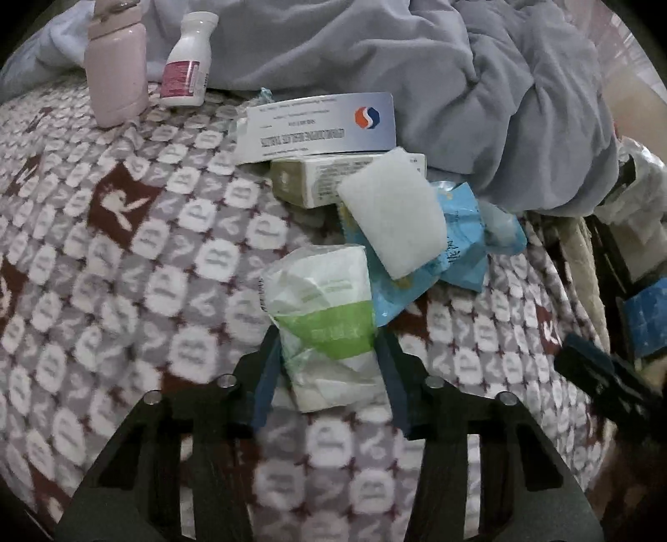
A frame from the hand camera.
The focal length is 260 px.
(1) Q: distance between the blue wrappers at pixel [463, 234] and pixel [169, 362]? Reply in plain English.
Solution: Taking depth into account, the blue wrappers at pixel [463, 234] and pixel [169, 362] are 19.0 cm apart.
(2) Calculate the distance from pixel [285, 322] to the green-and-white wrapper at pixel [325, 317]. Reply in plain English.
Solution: Going straight from pixel [285, 322] to the green-and-white wrapper at pixel [325, 317] covers 1.8 cm.
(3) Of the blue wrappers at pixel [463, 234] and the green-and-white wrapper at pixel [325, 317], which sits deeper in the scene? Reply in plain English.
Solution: Between the blue wrappers at pixel [463, 234] and the green-and-white wrapper at pixel [325, 317], the more distant from the lens is the blue wrappers.
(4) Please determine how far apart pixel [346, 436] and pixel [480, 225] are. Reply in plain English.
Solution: Measured in 3D, the distance from pixel [346, 436] to pixel [480, 225] is 15.8 cm.
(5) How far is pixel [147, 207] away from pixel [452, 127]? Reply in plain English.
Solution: In the real scene, pixel [147, 207] and pixel [452, 127] are separated by 24.2 cm, point to point.
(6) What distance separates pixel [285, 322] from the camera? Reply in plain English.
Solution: Along the camera's viewing axis, pixel [285, 322] is 11.0 cm out.
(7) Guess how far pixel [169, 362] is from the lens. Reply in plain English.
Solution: Pixel [169, 362] has a depth from the camera of 10.1 cm.
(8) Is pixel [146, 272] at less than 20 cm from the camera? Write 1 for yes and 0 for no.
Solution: 1
